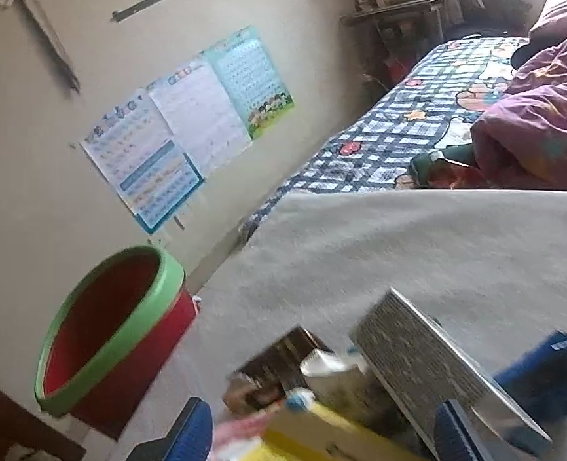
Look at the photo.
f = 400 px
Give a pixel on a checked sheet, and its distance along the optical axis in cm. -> (387, 140), 129 centimeters
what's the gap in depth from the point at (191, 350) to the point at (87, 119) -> 115 centimeters
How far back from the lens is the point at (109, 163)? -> 162 centimeters
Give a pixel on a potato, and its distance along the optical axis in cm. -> I can't find the potato in this picture.
